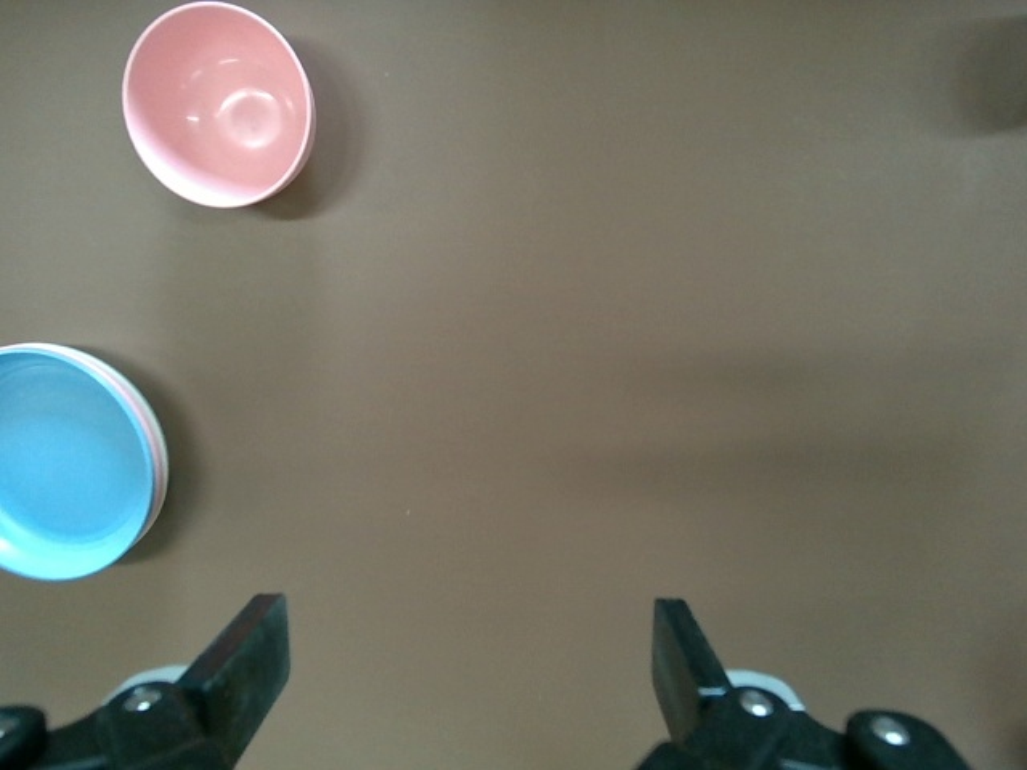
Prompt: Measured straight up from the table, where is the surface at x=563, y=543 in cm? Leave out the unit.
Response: 0.0

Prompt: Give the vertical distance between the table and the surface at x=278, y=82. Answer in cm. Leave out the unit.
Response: 1.6

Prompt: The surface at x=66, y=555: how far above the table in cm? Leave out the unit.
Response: 3.4

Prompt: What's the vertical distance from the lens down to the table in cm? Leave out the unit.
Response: 51.0

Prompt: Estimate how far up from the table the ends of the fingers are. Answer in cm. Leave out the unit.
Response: 36.2

